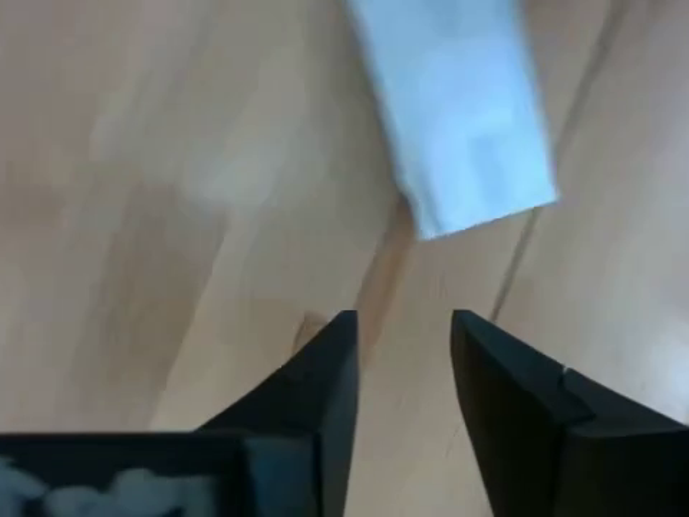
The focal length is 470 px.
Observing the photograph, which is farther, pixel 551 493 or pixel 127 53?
pixel 127 53

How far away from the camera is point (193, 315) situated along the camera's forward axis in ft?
0.459

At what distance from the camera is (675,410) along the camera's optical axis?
0.162m

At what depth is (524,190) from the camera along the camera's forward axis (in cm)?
14.9

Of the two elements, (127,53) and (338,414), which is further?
(127,53)

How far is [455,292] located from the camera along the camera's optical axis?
14.9 cm

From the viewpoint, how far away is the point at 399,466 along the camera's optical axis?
0.494 ft

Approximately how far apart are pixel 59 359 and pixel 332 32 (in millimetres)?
123

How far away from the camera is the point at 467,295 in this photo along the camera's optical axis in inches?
5.90

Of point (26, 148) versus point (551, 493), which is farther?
point (26, 148)

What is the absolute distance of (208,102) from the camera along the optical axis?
0.448ft

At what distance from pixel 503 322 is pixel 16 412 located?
14.7 centimetres

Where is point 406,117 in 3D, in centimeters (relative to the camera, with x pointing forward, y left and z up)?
(14.3, -1.9, 4.3)

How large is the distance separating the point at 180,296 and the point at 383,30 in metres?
0.100

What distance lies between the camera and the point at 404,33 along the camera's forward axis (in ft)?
0.464

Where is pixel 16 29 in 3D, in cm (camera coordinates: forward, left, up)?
(12.9, 8.8, 6.1)

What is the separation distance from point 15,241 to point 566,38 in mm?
178
